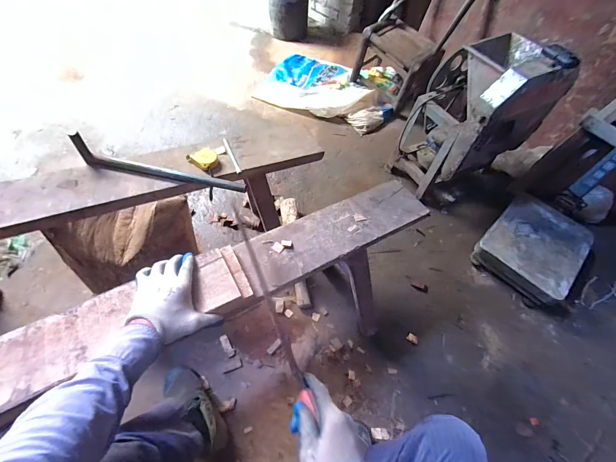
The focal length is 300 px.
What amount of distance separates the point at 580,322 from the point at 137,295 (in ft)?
4.580

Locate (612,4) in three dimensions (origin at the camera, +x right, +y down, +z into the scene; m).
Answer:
(1.166, -0.867, 1.150)

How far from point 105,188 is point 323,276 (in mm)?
733

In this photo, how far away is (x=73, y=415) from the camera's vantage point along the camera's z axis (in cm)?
30.2

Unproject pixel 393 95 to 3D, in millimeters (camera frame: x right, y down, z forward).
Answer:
(500, -798, 1763)

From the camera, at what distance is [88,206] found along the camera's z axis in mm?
664

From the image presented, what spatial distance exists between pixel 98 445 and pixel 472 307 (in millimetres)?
1156

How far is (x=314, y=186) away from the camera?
1.409 metres

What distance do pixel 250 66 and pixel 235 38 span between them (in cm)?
38.7

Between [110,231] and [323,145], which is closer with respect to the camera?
[110,231]

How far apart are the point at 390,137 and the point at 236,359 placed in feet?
4.198

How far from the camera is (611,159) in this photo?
3.606 ft

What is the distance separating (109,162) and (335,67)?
1.622m

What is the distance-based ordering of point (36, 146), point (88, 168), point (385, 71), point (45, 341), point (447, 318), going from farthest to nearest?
1. point (385, 71)
2. point (36, 146)
3. point (447, 318)
4. point (88, 168)
5. point (45, 341)

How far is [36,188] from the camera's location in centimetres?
67.6

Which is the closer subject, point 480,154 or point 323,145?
point 480,154

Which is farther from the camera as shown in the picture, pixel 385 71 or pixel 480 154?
pixel 385 71

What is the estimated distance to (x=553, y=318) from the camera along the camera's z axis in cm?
107.0

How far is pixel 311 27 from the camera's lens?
229.1 cm

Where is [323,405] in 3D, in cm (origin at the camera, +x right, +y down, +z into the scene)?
(2.1, 23.7, 40.8)

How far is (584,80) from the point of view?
4.158ft

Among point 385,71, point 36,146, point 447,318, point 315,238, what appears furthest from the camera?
point 385,71

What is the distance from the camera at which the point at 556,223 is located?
1.199m
